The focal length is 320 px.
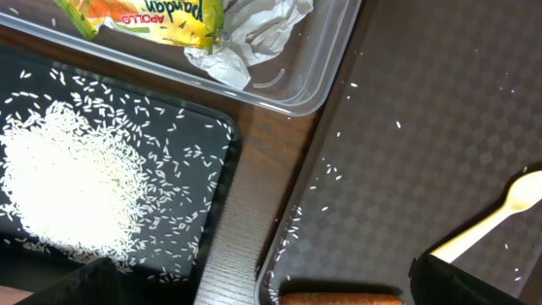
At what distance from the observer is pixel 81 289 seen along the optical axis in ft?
0.25

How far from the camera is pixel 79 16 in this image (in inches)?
9.28

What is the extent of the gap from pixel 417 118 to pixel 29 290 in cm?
37.4

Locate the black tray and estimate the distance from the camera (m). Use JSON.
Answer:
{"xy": [164, 224], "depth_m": 0.290}

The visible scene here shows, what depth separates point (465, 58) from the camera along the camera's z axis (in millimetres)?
299

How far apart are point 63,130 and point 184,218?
0.13m

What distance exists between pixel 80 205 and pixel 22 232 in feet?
0.19

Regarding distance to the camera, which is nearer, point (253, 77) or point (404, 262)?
point (253, 77)

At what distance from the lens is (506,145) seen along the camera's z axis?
1.043 feet

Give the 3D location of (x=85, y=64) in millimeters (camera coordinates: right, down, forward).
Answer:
(-157, -75, 264)

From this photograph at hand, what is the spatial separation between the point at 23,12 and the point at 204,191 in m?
0.21

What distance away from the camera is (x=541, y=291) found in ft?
1.15

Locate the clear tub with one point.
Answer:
[323,79]

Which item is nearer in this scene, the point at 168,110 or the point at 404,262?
the point at 168,110

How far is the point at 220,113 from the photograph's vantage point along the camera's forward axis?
0.28 meters

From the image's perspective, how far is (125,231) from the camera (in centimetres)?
28.7

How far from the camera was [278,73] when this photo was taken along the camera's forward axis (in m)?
0.28

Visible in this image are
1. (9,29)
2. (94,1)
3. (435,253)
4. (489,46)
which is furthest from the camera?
(435,253)

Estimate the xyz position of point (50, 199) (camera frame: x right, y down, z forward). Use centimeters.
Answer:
(-19.8, 4.2, 27.4)

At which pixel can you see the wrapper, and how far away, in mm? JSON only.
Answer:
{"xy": [144, 10], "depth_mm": 222}
